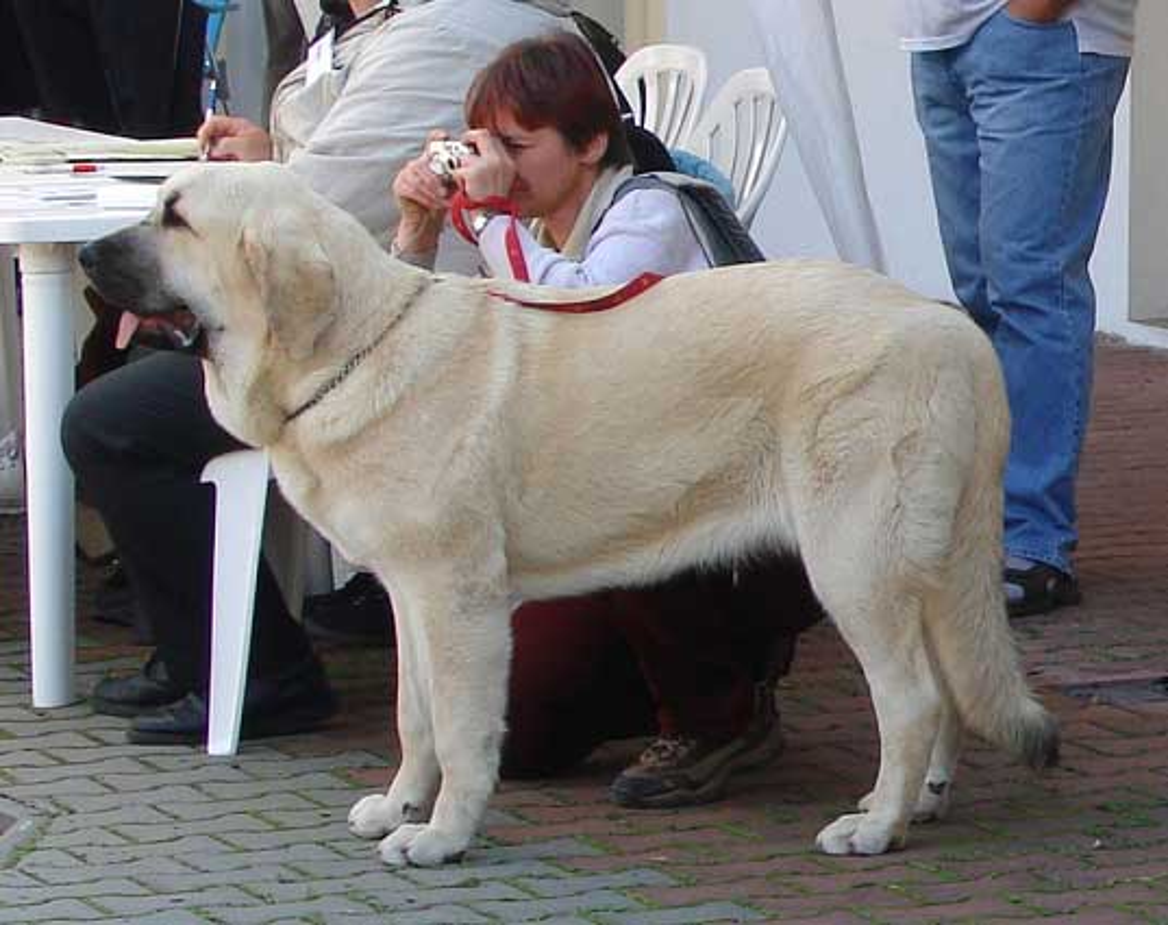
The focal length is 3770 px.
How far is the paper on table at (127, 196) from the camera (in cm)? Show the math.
Opposite edges: (95, 195), (157, 196)
True span across the line of sight ≈ 13.5 cm
Apparent span = √((157 - 95)² + (196 - 195)²) = 62 px
Depth = focal length × true span / apparent span = 3770 × 13.5 / 62 = 820.9 cm
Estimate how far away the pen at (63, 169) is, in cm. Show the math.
Opposite edges: (23, 171), (101, 167)
True span across the line of sight ≈ 19.0 cm
Apparent span = √((101 - 23)² + (171 - 167)²) = 78 px
Depth = focal length × true span / apparent span = 3770 × 19.0 / 78 = 918.3 cm
